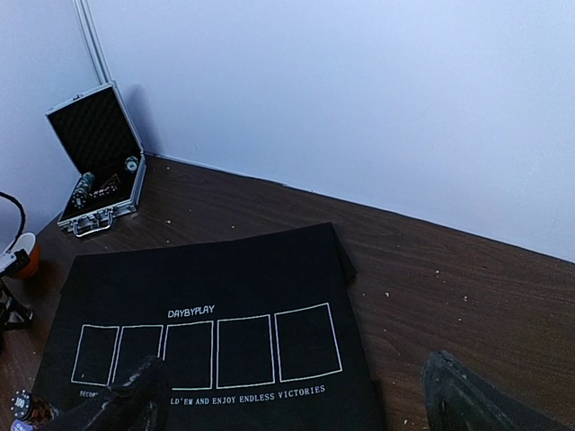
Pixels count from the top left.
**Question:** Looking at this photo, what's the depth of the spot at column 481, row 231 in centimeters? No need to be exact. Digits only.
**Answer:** 44

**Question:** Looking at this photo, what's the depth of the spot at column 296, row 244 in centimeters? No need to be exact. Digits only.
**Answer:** 45

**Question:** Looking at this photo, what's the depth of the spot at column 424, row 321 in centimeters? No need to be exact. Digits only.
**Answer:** 35

